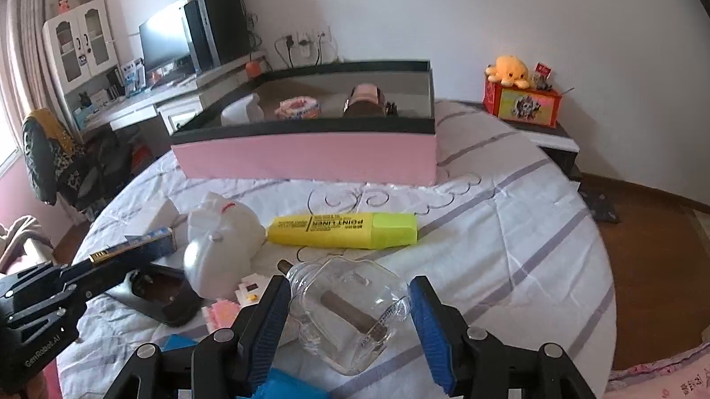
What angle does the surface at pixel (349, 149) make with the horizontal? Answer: about 88°
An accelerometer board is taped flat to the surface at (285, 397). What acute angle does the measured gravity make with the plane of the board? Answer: about 83°
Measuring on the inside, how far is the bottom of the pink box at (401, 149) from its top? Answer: about 1.7 inches
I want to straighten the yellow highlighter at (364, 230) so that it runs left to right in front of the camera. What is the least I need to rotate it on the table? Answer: about 7°
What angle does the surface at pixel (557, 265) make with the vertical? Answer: about 90°
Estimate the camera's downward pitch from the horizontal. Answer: about 39°
